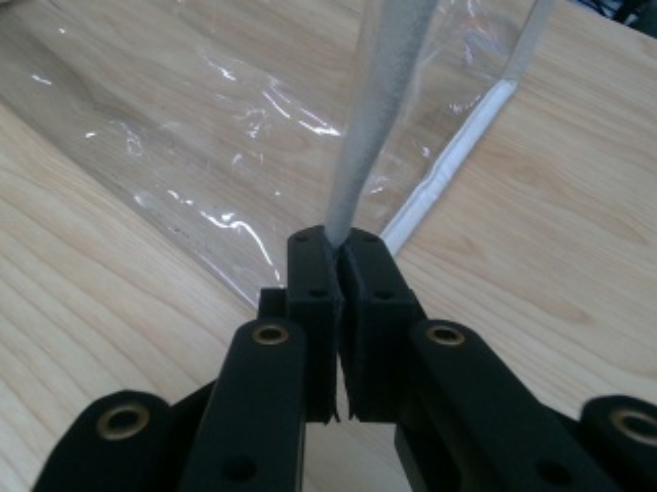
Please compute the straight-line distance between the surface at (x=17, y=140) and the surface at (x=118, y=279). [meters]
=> Around 0.084 m
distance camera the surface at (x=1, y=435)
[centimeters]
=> Around 12.0 cm
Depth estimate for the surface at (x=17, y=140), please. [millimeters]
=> Around 176 mm
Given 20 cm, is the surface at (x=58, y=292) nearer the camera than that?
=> Yes
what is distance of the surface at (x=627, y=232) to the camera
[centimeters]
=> Around 21.4 cm
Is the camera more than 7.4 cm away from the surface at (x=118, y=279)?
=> Yes
